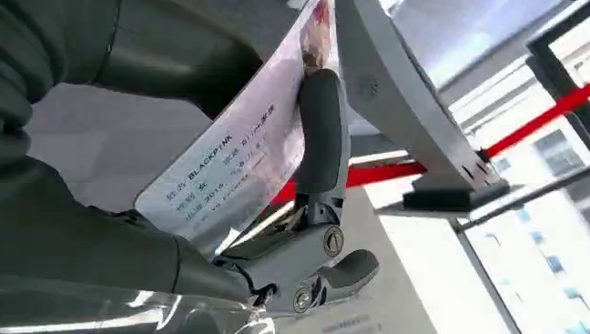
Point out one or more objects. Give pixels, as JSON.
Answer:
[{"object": "card", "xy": [249, 139]}]

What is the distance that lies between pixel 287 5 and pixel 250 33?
0.613 ft

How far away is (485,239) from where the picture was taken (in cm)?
355.7

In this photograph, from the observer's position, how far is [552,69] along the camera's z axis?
293.9 centimetres

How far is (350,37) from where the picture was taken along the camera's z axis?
134.5 centimetres

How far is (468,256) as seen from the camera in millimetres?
3609

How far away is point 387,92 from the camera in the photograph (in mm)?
1274

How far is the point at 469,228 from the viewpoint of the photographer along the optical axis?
3.657 metres

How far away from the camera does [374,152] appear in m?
3.458

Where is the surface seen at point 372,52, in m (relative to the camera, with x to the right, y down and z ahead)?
(0.258, -0.380, 1.289)

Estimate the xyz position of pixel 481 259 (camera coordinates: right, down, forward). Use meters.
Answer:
(1.706, 0.851, 3.581)

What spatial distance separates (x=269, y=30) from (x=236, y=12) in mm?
206

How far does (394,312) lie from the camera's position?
3015 mm

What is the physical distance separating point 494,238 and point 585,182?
87.9 centimetres

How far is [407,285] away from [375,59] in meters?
2.190
